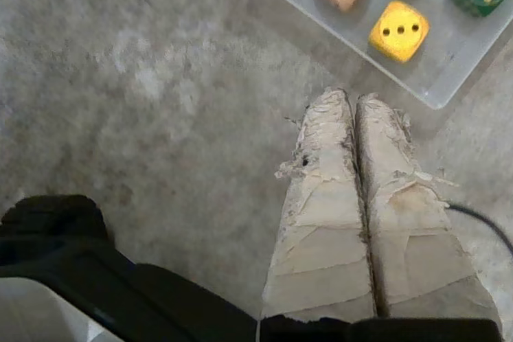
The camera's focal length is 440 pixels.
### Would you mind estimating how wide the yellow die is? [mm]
about 51 mm

